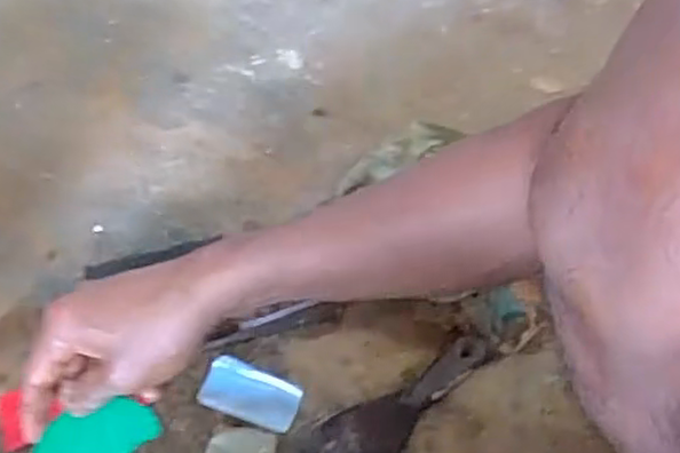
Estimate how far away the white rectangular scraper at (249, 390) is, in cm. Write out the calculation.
Opposite edges: (205, 375), (296, 416)
True size ≈ 7.8 cm
Size in the image = √((296 − 205)² + (416 − 375)²) = 100 px
Focal length ≈ 780 px
Depth = focal length × true size ÷ size in the image = 780 × 7.8 ÷ 100 = 60.8 cm
